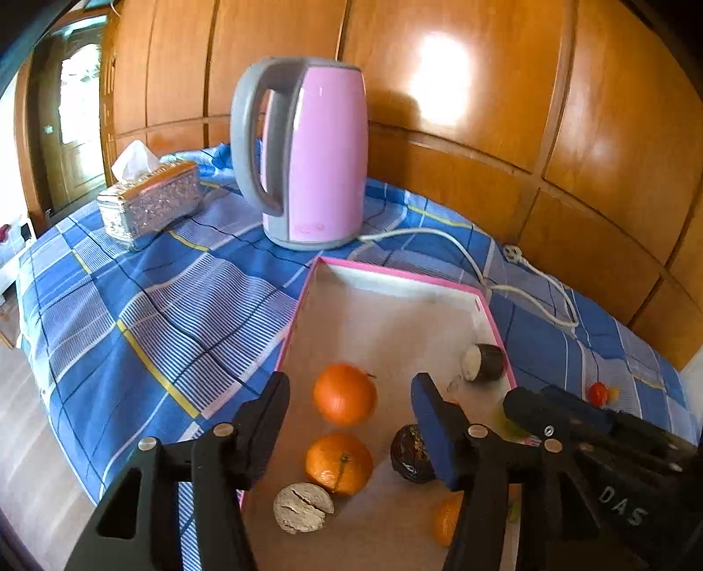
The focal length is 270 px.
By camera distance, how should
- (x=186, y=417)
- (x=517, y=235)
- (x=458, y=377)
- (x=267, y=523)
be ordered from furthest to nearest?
(x=517, y=235) > (x=458, y=377) > (x=186, y=417) > (x=267, y=523)

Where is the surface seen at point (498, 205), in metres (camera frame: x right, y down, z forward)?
(0.260, -0.174, 0.395)

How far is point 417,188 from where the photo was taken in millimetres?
440

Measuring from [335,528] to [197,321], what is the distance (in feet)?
0.674

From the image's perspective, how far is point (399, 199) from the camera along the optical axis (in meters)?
0.443

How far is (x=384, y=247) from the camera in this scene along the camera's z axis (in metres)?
0.355

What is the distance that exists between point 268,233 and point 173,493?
1.064 feet

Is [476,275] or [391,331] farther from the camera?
[476,275]

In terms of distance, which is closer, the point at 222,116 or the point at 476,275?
the point at 476,275

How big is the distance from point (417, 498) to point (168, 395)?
0.629 feet

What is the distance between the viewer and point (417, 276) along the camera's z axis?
10.81 inches

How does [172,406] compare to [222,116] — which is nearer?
[172,406]

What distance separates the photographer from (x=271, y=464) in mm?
143

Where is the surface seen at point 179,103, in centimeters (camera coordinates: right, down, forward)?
(-47.7, -57.1, 48.7)

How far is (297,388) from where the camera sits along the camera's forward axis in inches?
7.38

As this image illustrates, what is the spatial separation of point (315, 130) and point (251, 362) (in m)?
0.236

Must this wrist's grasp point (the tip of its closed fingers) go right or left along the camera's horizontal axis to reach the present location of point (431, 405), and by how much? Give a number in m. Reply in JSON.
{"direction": "right", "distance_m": 0.030}

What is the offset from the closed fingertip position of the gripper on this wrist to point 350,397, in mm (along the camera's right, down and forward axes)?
(1, 12, 1)

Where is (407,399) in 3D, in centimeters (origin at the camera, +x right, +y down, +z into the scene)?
(4.6, 7.3, 19.7)

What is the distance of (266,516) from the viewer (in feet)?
0.386

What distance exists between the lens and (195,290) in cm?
25.9

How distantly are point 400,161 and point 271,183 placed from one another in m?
0.261

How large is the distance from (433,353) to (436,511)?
0.140 metres

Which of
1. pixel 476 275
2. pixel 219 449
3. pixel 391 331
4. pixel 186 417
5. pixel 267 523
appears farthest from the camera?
pixel 476 275

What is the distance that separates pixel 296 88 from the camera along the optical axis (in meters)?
0.205

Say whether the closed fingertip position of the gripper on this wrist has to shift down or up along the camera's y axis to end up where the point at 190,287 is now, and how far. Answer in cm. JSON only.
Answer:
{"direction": "up", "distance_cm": 5.4}

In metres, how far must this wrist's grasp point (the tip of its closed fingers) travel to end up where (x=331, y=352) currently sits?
0.091
